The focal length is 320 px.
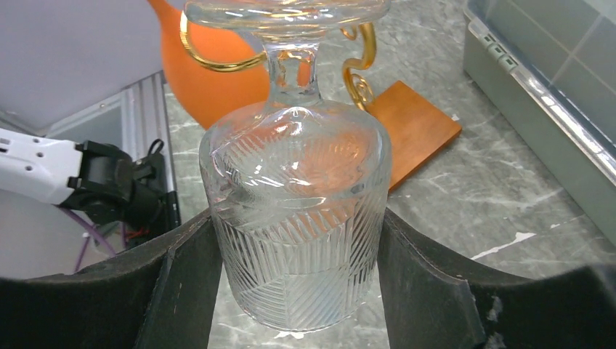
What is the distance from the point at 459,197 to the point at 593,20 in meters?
0.22

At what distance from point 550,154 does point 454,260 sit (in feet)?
1.18

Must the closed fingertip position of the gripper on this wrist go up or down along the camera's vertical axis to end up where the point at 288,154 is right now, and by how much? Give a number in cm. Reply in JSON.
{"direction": "up", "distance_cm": 2.4}

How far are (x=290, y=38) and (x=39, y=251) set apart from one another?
0.65m

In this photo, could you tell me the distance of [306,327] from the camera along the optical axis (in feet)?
0.40

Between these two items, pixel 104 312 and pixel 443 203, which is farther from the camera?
pixel 443 203

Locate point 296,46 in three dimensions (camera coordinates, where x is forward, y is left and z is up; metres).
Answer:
(0.084, 0.005, 0.034)

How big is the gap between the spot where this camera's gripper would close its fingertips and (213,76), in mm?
142

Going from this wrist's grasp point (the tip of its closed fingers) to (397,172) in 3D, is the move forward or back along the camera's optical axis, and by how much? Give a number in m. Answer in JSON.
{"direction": "forward", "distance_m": 0.263}

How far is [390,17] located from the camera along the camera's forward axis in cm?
55.6

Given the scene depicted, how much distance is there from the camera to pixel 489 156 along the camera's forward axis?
1.353 feet

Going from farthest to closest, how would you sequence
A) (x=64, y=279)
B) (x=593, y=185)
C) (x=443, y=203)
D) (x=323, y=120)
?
(x=443, y=203), (x=593, y=185), (x=323, y=120), (x=64, y=279)

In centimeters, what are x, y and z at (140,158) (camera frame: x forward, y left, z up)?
(55.6, 30.7, 2.6)

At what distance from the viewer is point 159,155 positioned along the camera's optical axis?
537mm

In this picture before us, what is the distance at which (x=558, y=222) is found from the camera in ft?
1.19

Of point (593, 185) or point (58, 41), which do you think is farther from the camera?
point (58, 41)

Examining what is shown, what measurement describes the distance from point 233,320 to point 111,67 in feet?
1.71

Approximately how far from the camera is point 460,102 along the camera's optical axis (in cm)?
45.5

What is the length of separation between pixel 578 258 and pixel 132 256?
43.3 centimetres

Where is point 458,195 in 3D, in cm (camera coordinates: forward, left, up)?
(40.2, -18.5, -2.8)

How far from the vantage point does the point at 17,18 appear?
48.5 cm

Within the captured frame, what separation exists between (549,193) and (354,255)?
14.99 inches

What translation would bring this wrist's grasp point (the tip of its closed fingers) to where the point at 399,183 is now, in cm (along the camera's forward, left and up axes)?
(26.9, -12.0, 0.5)

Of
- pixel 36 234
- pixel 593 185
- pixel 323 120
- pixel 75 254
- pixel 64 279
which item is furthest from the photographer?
pixel 36 234

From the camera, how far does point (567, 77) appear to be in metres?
0.29

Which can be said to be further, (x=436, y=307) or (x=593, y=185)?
(x=593, y=185)

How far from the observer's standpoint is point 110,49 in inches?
22.47
